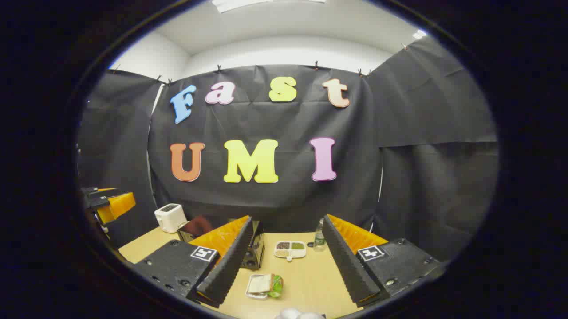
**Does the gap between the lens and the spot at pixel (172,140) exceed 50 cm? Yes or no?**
Yes

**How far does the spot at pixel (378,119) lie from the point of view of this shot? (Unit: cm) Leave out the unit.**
85.3

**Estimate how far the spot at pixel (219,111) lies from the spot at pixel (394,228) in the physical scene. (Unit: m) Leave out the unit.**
1.470

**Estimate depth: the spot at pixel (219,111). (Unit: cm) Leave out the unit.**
83.0

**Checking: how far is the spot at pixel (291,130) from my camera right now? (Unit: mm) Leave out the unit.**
869

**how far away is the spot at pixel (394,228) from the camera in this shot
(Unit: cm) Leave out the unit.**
61.8

